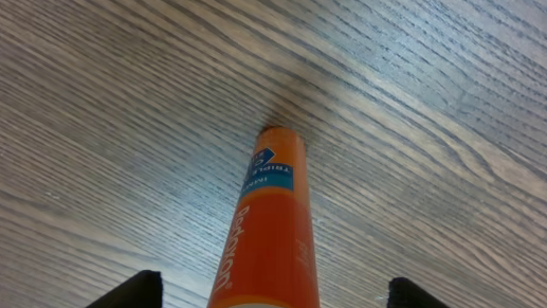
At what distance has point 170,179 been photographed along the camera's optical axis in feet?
0.63

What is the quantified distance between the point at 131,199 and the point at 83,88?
6.6 cm

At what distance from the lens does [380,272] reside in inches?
8.19

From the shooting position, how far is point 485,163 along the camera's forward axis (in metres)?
0.18

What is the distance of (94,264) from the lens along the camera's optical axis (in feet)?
0.72

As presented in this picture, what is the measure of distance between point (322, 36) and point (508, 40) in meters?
0.09

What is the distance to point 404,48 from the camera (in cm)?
16.1

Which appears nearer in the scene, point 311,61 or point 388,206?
point 311,61

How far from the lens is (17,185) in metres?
0.20

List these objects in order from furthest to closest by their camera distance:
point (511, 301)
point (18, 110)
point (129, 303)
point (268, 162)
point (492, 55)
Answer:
point (511, 301) > point (18, 110) > point (492, 55) > point (268, 162) > point (129, 303)

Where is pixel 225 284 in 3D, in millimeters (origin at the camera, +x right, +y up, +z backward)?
(-11, -31, -81)

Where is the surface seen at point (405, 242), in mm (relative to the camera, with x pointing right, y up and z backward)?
(78, -52, -199)

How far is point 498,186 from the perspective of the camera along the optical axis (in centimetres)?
18.3

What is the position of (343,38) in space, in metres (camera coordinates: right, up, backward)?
(0.032, 0.053, -0.162)

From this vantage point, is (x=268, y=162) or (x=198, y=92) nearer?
(x=268, y=162)

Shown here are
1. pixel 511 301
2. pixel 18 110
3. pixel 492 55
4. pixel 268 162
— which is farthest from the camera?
pixel 511 301

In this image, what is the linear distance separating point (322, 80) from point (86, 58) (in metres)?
0.12

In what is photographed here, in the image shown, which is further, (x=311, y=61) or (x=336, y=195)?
(x=336, y=195)

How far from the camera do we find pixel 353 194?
7.47 inches

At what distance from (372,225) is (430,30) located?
106 millimetres

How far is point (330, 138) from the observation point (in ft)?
0.59

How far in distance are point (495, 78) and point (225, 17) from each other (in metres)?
0.13

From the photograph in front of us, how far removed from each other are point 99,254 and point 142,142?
86 mm
